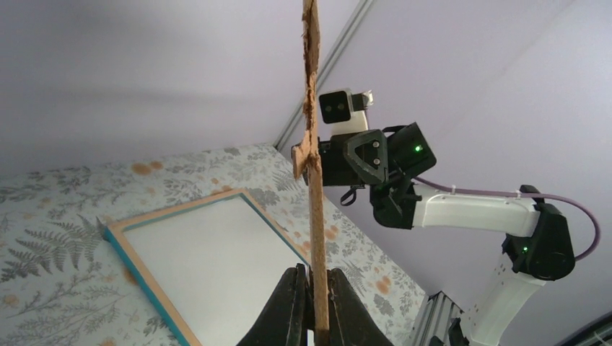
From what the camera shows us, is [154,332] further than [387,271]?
No

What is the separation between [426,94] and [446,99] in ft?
0.187

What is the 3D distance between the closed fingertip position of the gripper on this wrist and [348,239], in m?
0.844

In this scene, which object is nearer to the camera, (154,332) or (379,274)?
(154,332)

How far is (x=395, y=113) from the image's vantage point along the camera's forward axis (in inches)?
37.08

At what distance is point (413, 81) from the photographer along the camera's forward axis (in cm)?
90.5

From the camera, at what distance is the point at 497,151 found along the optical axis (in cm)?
82.7

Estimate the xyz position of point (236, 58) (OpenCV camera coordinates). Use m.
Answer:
(-0.161, -0.258, 0.709)

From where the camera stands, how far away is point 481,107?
829 millimetres

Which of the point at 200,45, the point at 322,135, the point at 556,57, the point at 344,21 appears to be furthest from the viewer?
the point at 322,135

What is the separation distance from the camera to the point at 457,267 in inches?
36.48

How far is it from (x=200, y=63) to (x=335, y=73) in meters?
0.501

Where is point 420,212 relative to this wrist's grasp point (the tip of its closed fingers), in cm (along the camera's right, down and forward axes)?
(17.3, 2.8, 38.7)

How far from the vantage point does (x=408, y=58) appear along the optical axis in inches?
35.38

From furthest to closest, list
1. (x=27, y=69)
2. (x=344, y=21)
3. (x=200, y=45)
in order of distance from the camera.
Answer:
(x=344, y=21) > (x=200, y=45) > (x=27, y=69)

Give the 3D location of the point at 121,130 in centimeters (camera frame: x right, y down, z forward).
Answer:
(-37.1, -8.3, 62.0)

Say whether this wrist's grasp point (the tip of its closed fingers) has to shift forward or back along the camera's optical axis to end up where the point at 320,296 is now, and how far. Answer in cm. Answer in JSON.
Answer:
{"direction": "back", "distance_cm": 1.9}

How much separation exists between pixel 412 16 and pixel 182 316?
916 mm

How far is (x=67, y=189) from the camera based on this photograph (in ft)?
1.828

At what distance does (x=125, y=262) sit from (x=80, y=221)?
0.357 ft

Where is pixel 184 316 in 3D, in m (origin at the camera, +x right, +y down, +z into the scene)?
(-0.196, 0.231, 0.495)

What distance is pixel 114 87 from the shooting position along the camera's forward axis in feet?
1.785

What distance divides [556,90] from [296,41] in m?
0.650

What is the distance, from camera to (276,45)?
77.4 centimetres

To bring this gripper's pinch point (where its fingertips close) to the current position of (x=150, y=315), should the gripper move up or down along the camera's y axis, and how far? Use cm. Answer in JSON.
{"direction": "down", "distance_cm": 18.3}

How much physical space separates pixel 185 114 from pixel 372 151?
51.0cm

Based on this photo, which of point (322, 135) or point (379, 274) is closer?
point (379, 274)
